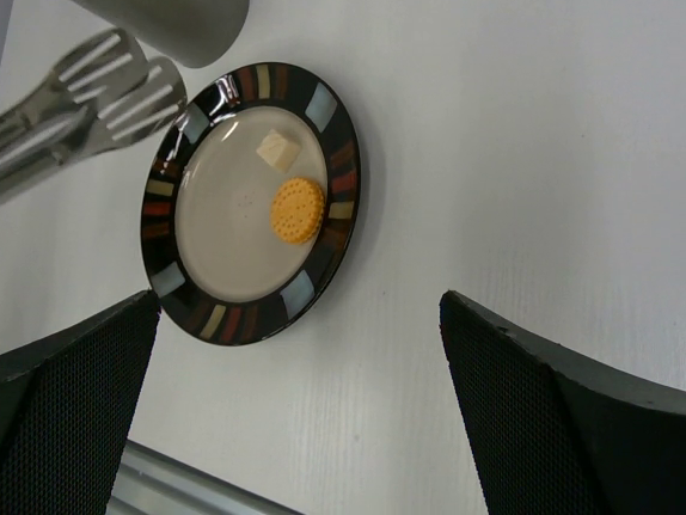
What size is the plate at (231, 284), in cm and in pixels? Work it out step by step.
Actual size ≈ 21.9 cm
Edge pixels: (208, 342), (293, 65)
Apparent size = √((293 - 208)² + (342 - 65)²) = 290 px
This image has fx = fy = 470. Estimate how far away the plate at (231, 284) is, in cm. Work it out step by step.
Distance from the camera = focal length · actual size / apparent size = 470 · 21.9 / 290 = 35.5 cm
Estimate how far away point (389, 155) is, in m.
0.323
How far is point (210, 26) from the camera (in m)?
0.415
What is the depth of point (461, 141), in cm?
29.5
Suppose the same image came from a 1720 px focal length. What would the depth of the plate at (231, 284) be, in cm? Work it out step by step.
Distance from the camera = focal length · actual size / apparent size = 1720 · 21.9 / 290 = 129.9 cm
